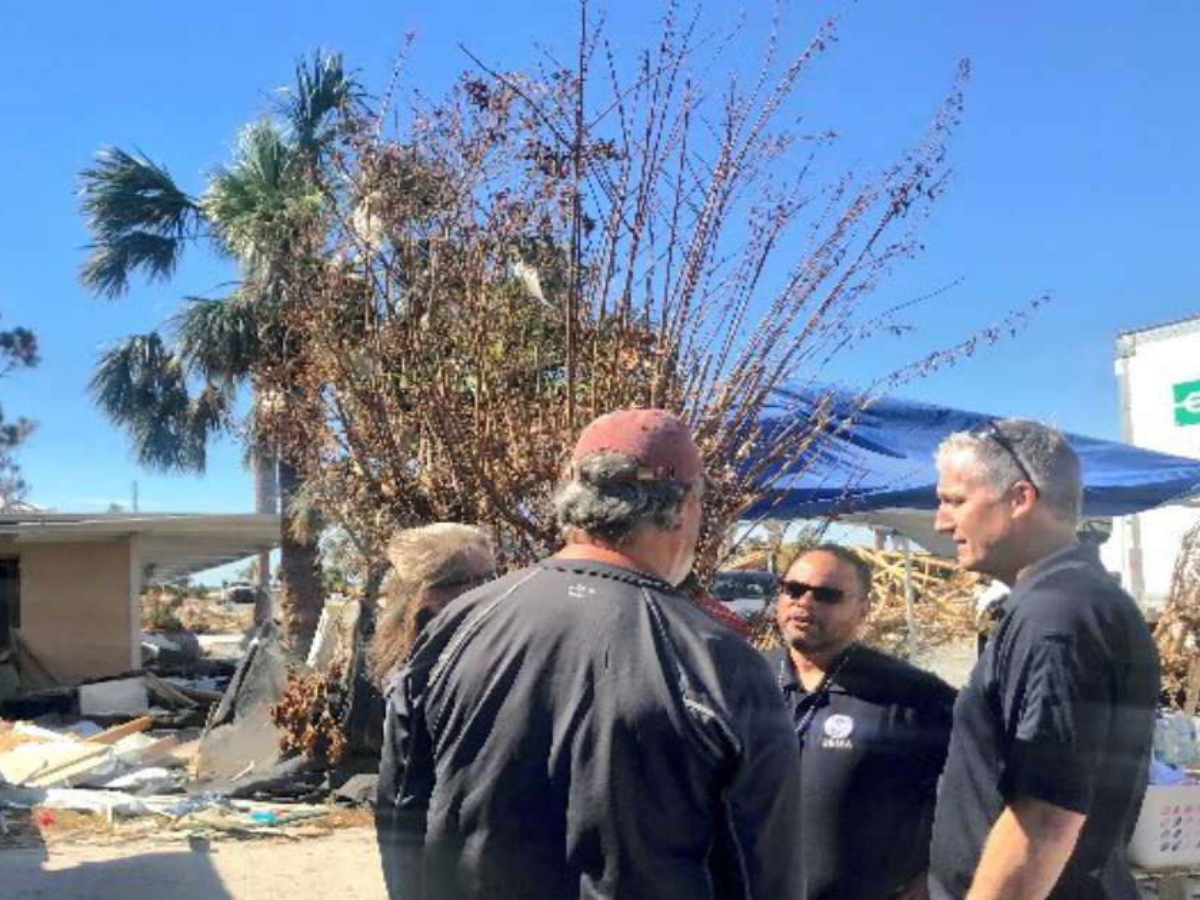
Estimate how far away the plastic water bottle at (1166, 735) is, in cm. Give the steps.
Endpoints: (1172, 712), (1167, 764)
Real size ≈ 28.2 cm
Size in pixels = √((1172 - 1167)² + (764 - 712)²) = 52 px
Focal length ≈ 1420 px
Depth = focal length · real size / size in pixels = 1420 · 28.2 / 52 = 770.1 cm
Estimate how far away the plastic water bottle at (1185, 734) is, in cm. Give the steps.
Endpoints: (1183, 711), (1180, 764)
Real size ≈ 30.0 cm
Size in pixels = √((1183 - 1180)² + (764 - 711)²) = 53 px
Depth = focal length · real size / size in pixels = 1420 · 30.0 / 53 = 803.8 cm
